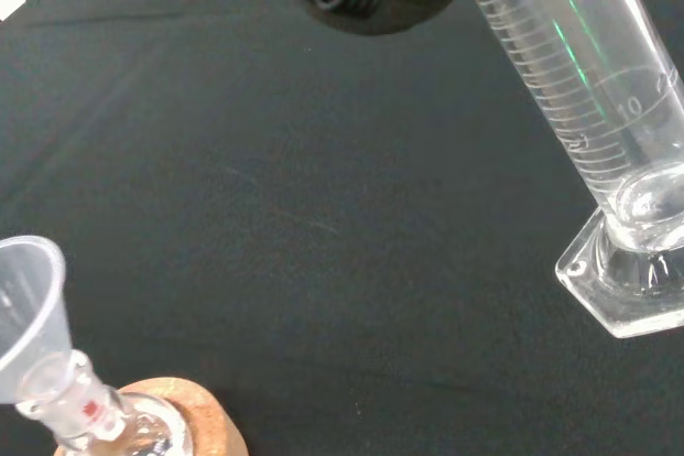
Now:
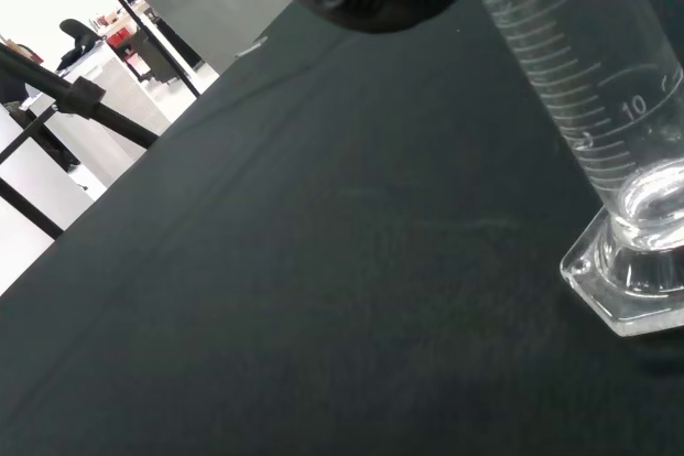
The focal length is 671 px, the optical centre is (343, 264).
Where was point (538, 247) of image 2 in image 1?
[350, 248]
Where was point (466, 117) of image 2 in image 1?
[313, 136]
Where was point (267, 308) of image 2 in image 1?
[168, 245]
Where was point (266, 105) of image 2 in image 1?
[132, 40]
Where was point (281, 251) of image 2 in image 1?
[173, 201]
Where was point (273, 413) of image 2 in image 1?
[185, 319]
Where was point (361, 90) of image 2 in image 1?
[229, 70]
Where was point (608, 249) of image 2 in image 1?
moved
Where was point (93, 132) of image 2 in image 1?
out of view
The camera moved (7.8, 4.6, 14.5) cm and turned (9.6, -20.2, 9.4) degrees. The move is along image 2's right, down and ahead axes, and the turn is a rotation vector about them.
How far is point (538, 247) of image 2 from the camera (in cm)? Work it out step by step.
Same point in image 1: (350, 248)
Lens distortion: small
With the camera's turn undone = (350, 248) rotated by (-9.6, 20.2, -9.4) degrees = (605, 343)
Parallax in y = 343 - 247 = 96 px
Pixels from centre = 343 - 264 = 79 px
Depth = (focal length · move down - pixels from centre · move ahead) / parallax = (671 · 4.6 - 79 · 14.5) / 96 = (3086.6 - 1145.5) / 96 = 1941.1 / 96 = 20.2 cm
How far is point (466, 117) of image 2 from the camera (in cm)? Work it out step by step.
Same point in image 1: (313, 136)
Lens distortion: small
With the camera's turn undone = (313, 136) rotated by (-9.6, 20.2, -9.4) degrees = (542, 234)
Parallax in y = 234 - 117 = 117 px
Pixels from centre = 234 - 264 = -30 px
Depth = (focal length · move down - pixels from centre · move ahead) / parallax = (671 · 4.6 - (-30) · 14.5) / 117 = (3086.6 - (-435)) / 117 = 3521.6 / 117 = 30.1 cm
